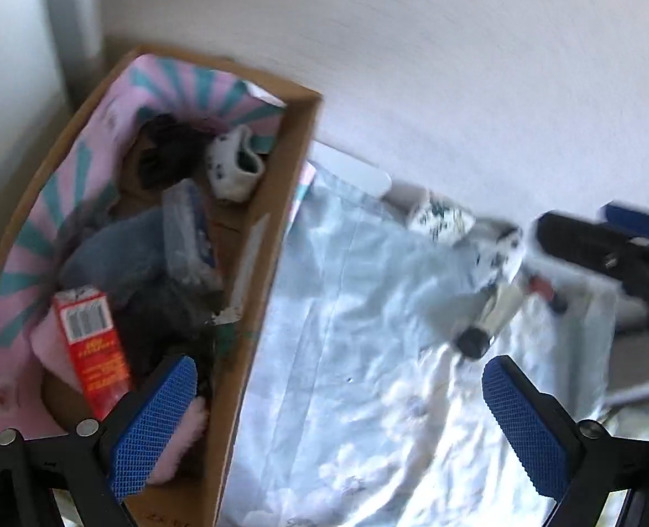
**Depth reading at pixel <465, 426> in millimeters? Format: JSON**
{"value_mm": 318}

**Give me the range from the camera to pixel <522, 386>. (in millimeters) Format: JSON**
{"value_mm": 83}

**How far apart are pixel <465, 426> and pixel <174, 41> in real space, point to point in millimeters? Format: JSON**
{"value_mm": 483}

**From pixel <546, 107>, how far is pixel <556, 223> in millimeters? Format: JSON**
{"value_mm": 161}

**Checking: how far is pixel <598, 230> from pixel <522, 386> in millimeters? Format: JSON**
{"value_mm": 77}

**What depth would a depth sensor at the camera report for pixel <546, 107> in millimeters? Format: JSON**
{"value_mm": 214}

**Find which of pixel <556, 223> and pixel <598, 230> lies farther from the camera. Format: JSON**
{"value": "pixel <556, 223>"}

